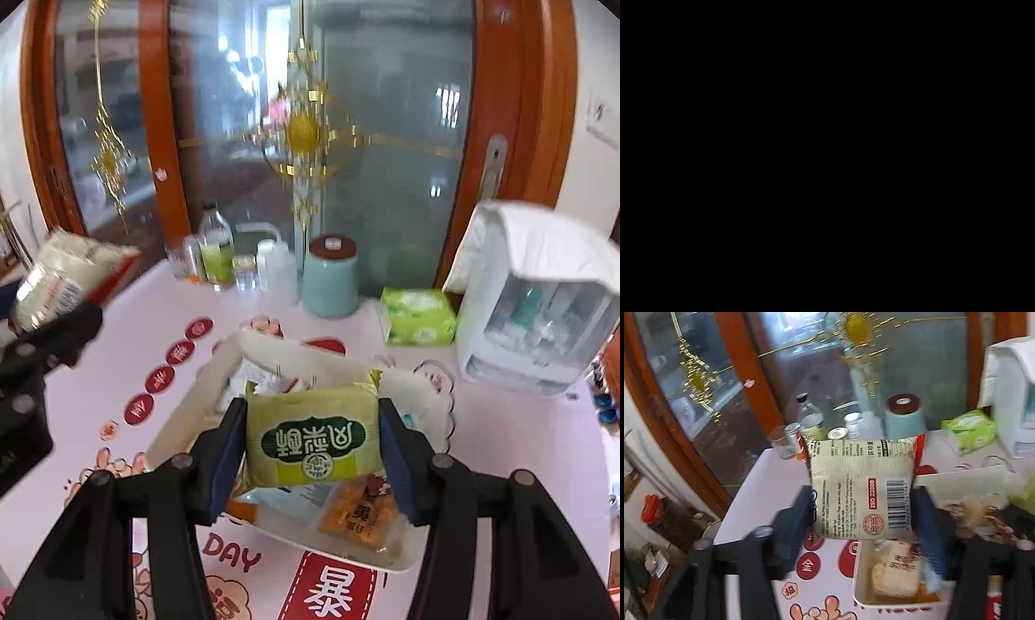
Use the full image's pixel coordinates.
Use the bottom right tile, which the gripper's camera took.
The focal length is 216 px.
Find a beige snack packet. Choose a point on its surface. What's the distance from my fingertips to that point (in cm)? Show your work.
Where the fingertips would meet: at (860, 492), depth ≈ 13.1 cm
Beige snack packet: at (862, 478), depth ≈ 11.1 cm
Ahead = object depth − fingertip depth = 11.1 − 13.1 = -2.0 cm
Right of the fingertips ≈ 0.1 cm
Down from the fingertips ≈ -1.3 cm
Straight-line distance = √(ahead² + right² + down²) = √((-2.0)² + 0.1² + (-1.3)²) = 2.4 cm
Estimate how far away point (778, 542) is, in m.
0.069
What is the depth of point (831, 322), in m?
0.496
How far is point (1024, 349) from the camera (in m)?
0.314
